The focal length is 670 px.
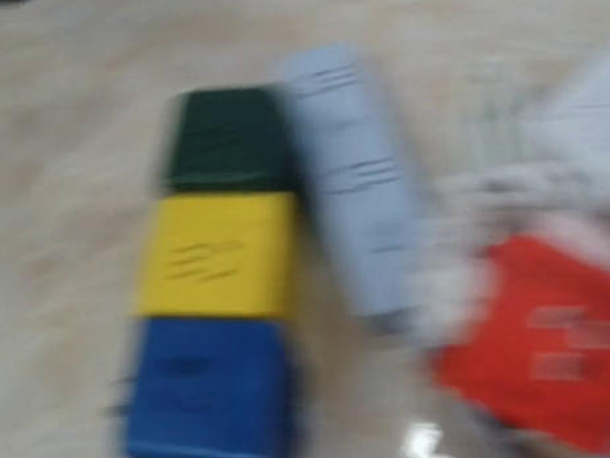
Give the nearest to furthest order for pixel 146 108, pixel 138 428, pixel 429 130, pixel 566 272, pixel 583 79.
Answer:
pixel 566 272, pixel 138 428, pixel 583 79, pixel 429 130, pixel 146 108

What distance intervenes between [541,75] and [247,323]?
0.786 feet

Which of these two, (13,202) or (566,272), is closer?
(566,272)

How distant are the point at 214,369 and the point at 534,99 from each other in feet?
0.795

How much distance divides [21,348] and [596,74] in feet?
1.075

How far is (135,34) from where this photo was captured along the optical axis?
18.37 inches

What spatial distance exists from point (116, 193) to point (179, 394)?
0.173 m

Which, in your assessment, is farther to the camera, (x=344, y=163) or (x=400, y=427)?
(x=344, y=163)

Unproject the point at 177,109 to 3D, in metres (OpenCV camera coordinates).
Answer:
(-0.061, -0.057, 0.315)

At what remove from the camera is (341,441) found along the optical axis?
11.20 inches

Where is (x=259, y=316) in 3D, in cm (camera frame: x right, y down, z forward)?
(-1.8, 3.5, 26.4)

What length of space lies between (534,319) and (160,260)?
0.155 metres

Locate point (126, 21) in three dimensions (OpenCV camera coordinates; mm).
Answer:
(-132, -153, 478)

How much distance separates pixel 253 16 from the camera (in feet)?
1.487

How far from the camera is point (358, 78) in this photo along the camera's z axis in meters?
0.369

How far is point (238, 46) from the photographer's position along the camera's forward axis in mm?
438

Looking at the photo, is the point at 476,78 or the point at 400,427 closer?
the point at 400,427

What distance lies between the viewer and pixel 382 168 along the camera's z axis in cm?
32.7

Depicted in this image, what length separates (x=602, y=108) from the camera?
29.4 centimetres

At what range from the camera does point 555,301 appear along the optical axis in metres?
0.209

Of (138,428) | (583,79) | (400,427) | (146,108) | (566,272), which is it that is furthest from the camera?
(146,108)

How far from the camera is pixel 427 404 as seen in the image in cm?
28.6

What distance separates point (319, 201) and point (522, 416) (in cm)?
15.6
